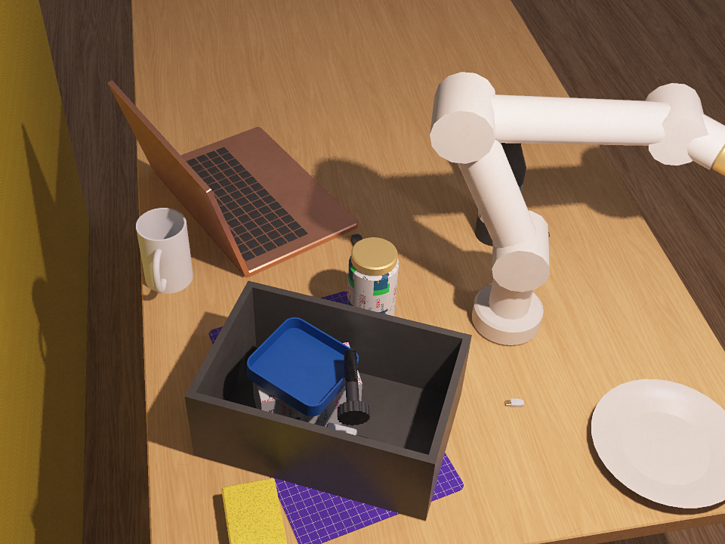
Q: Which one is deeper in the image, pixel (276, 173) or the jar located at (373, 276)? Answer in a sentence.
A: The farther one is pixel (276, 173).
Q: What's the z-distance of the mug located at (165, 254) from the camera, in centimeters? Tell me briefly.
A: About 131 cm.
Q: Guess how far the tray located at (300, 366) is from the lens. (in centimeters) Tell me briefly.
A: Roughly 116 cm from the viewpoint.
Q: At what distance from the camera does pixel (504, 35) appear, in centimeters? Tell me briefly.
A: About 192 cm from the camera.
